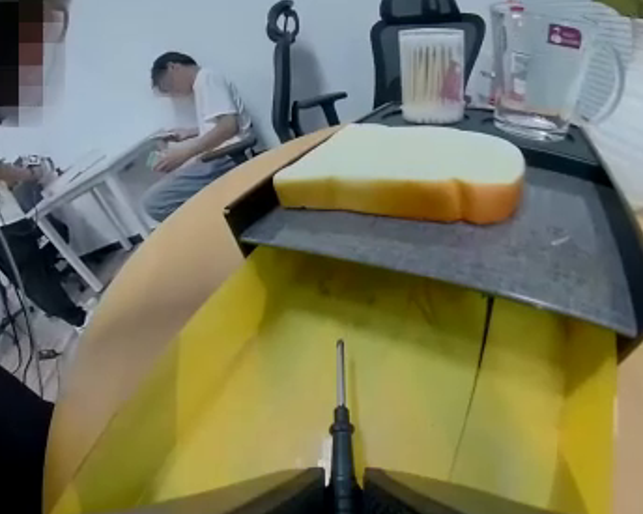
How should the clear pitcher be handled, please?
Gently, by its handle.
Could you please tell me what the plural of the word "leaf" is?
Leaves
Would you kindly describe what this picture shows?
A gripper holds a screwdriver over a yellow container, with a slice of bread on a dark tray, a clear pitcher and a holder of cotton swabs beyond it, and a seated person in the background.
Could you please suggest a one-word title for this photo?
Workspace
Is it the open yellow container near (406, 357) or the spot at (266, 262) that's closer to the camera? Tell me briefly.
The closer one is the open yellow container near (406, 357).
